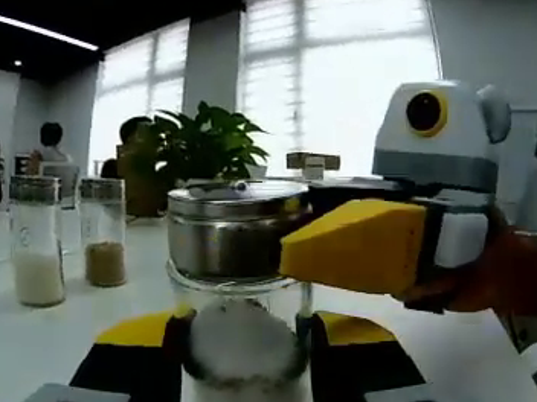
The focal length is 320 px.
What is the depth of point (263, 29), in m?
2.75
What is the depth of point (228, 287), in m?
0.08
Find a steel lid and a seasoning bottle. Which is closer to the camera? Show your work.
Steel lid: pixel (212, 200), depth ≈ 8.3 cm
Seasoning bottle: pixel (101, 195), depth ≈ 31.9 cm
Depths: 8.3 < 31.9
Answer: steel lid
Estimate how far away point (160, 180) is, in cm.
92.5
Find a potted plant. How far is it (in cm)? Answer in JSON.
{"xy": [174, 149], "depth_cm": 89.2}
